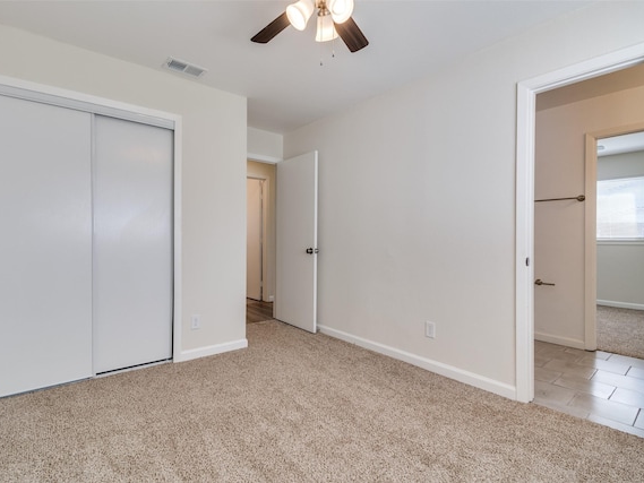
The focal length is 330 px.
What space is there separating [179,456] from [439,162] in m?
2.54

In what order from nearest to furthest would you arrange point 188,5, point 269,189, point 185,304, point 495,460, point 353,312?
point 495,460 < point 188,5 < point 185,304 < point 353,312 < point 269,189

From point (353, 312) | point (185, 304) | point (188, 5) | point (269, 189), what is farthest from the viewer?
point (269, 189)

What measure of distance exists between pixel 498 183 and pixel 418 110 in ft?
3.08

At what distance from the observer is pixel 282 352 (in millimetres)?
3050

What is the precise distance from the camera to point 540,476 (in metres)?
1.49

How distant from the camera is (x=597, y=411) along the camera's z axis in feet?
6.88

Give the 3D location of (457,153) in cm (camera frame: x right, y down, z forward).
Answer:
(102, -66, 255)

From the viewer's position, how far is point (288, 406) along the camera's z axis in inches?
81.3

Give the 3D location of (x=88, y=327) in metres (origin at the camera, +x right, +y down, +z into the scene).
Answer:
(-1.70, 0.63, 2.38)

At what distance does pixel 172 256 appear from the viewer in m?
2.79

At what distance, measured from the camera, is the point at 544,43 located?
212 cm

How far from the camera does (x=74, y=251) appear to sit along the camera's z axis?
231cm

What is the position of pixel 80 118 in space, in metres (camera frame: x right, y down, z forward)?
(-1.73, -0.88, 2.34)

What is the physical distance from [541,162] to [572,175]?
12.6 inches

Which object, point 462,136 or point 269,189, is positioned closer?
point 462,136

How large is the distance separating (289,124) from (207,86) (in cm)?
119

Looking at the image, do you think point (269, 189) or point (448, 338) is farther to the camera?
point (269, 189)

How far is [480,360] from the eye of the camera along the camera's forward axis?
2420 mm

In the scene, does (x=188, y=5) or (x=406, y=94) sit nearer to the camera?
(x=188, y=5)

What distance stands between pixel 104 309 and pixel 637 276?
676cm

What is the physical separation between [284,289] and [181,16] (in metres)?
2.94

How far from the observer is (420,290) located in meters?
2.80
